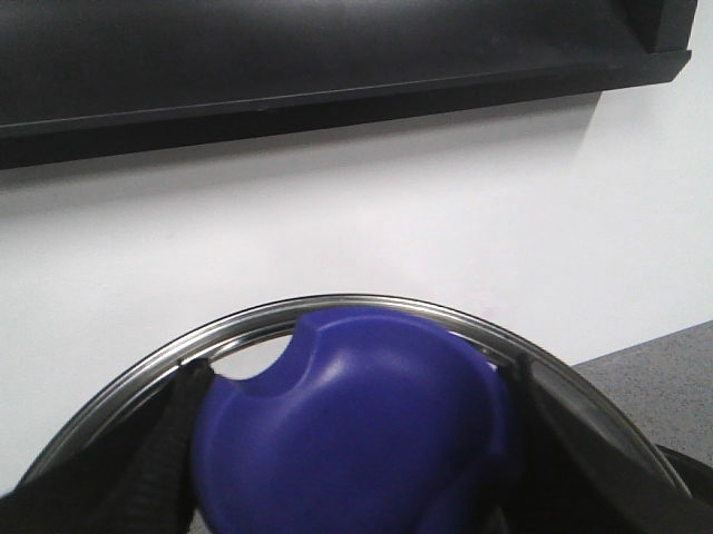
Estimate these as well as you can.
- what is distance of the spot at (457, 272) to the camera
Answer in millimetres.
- Maybe 495 millimetres.
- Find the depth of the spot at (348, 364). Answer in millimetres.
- The camera is 101 millimetres from the spot at (348, 364).
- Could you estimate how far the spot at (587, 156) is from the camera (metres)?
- Approximately 0.507 metres.
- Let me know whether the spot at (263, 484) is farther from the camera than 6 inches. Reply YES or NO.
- NO
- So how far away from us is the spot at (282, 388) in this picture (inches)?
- Its depth is about 3.8 inches.
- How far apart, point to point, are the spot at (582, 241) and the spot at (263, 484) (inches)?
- It's about 20.0 inches.
